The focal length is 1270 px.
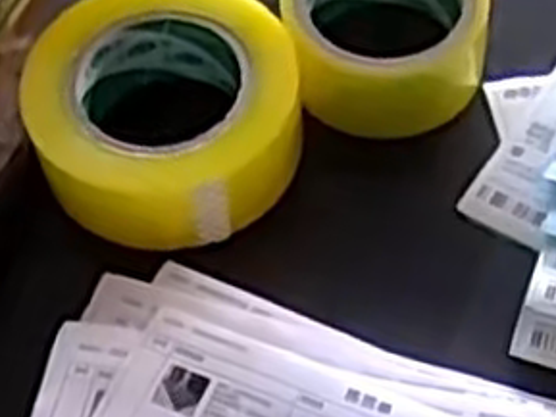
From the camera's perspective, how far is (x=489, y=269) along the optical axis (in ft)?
1.833

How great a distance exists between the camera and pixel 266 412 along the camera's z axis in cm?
51.9

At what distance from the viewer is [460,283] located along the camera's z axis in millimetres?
559

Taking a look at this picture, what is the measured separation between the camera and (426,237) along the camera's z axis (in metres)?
0.577

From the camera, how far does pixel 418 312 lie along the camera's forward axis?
21.85 inches

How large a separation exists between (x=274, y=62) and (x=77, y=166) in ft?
0.330

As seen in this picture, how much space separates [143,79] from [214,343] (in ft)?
0.490

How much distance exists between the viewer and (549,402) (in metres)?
0.519

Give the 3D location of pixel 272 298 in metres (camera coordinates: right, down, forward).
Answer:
(-0.003, 0.040, 0.564)

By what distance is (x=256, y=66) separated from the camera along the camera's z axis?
0.574 m

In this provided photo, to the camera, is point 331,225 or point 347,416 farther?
point 331,225

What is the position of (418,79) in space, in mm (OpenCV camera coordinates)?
(65, -60, 592)

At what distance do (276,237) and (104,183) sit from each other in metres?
0.085

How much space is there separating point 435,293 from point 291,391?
0.083 m

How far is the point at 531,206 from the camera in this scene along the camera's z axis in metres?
0.574

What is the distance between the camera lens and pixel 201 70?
2.061 feet

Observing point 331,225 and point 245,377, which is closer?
point 245,377

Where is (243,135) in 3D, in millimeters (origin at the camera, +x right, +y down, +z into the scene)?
(-15, -32, 560)

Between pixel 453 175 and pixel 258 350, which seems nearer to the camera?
pixel 258 350

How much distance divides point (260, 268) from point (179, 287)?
3.9 centimetres
